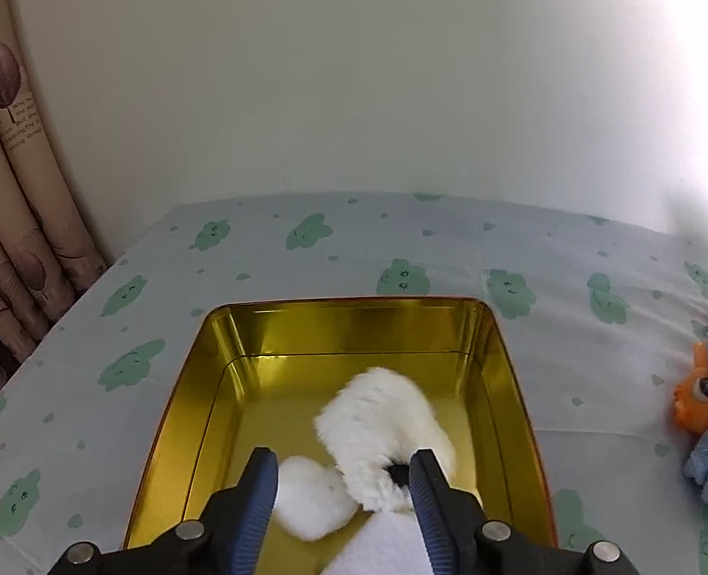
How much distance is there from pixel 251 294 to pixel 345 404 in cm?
19.0

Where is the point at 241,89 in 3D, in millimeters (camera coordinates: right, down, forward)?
(-134, -252, 414)

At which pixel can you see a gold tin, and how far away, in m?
(349,324), 0.238 m

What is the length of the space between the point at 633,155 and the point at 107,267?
2.982 ft

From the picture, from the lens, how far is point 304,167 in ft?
1.528

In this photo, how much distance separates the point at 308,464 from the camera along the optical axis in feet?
0.531

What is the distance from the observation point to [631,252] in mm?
343

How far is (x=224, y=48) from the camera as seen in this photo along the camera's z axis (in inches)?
14.97

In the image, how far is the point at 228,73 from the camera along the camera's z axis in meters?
0.403

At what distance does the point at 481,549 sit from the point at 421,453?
4.2cm

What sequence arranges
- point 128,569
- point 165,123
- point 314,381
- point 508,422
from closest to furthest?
point 128,569 → point 508,422 → point 314,381 → point 165,123

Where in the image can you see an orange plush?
[697,398]

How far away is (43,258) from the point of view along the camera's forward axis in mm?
522

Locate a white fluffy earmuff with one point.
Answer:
(379, 423)

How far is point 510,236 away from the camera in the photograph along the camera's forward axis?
1.210ft

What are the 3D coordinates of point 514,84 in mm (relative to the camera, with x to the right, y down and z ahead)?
(167, -222, 339)

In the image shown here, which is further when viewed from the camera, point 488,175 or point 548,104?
point 488,175

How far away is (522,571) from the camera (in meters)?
0.052

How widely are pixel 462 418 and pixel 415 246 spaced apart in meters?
0.191

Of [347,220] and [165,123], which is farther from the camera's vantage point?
[165,123]
